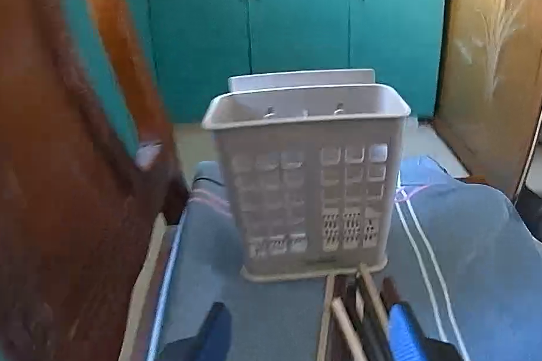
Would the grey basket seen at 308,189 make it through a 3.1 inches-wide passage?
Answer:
No.
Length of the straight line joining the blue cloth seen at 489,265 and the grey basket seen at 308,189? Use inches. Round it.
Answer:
8
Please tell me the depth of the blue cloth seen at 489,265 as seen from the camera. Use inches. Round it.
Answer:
13
